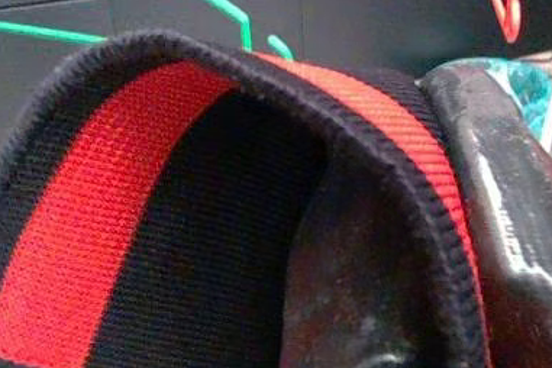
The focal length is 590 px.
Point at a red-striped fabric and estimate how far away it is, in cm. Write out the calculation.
Position in the image: (74, 242)
Opposite edges: (47, 183), (134, 230)
Span in the image = sqrt((134 - 47)^2 + (230 - 183)^2) = 99 px
True span ≈ 1.3 cm
Distance from the camera = focal length * true span / span in the image = 590 * 1.3 / 99 = 7.7 cm
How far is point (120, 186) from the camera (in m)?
0.08
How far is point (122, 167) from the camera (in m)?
0.08
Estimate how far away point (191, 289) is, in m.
0.09
